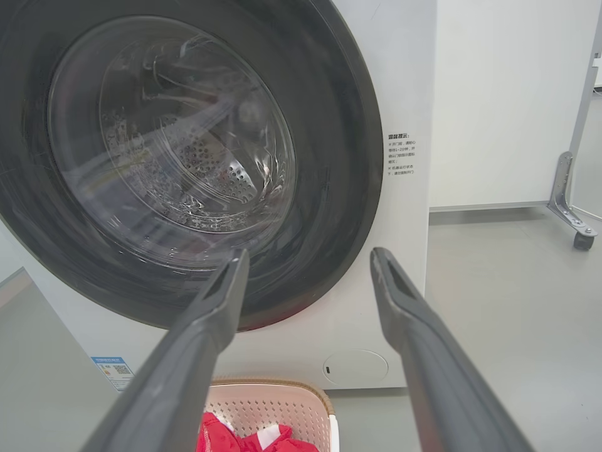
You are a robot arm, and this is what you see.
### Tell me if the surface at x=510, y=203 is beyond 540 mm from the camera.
yep

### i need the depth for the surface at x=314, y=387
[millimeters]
approx. 427 mm

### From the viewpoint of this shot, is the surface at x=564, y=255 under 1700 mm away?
yep

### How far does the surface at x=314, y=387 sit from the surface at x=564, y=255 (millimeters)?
approx. 853 mm

